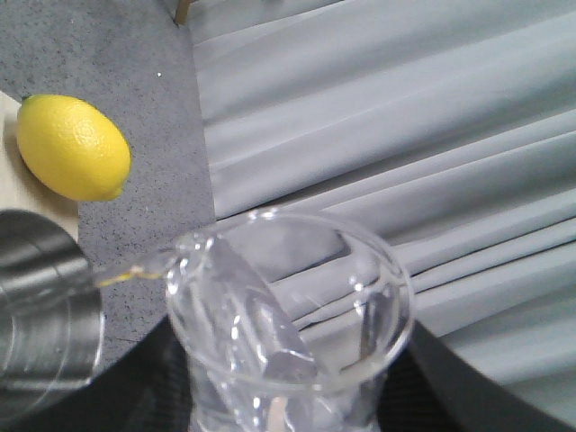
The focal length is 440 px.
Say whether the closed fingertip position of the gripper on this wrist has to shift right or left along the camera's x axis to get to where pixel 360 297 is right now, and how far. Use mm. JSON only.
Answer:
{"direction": "right", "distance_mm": 18}

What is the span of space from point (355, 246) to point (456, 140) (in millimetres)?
585

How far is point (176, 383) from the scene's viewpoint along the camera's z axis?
89mm

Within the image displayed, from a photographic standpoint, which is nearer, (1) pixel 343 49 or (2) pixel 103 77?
(2) pixel 103 77

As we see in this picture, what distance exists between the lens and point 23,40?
1.297 feet

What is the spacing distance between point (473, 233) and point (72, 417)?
1.874ft

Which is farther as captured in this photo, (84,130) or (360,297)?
(84,130)

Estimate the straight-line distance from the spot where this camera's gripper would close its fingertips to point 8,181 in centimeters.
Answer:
27.5

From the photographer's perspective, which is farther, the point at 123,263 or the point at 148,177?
the point at 148,177

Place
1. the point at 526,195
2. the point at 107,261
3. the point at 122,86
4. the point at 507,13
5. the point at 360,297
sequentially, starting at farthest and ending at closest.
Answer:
the point at 507,13 > the point at 526,195 > the point at 122,86 > the point at 107,261 > the point at 360,297

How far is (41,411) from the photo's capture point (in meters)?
0.066

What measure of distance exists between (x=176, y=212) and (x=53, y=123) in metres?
0.286

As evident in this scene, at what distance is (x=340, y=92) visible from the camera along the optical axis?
0.768 meters

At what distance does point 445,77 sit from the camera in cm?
68.8

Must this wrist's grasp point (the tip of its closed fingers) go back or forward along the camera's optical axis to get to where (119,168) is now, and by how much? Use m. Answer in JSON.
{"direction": "forward", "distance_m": 0.210}

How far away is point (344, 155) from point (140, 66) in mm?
317

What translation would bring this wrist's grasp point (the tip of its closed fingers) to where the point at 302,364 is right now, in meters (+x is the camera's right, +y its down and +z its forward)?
(0.002, 0.002, -0.022)

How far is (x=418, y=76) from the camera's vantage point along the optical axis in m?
0.733

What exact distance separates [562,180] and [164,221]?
1.726 ft

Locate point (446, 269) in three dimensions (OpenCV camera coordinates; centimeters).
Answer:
(19.9, 8.1, 56.8)

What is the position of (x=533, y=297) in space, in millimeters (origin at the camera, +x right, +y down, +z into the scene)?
(297, 112, 547)

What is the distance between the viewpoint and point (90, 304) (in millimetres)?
118

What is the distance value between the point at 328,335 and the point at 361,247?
0.102 ft

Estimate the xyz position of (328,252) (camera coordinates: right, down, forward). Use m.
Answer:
(0.011, 0.014, 0.133)

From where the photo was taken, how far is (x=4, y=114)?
0.320 meters

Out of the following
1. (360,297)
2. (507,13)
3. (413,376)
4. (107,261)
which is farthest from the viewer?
(507,13)

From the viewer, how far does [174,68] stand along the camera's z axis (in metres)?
0.727
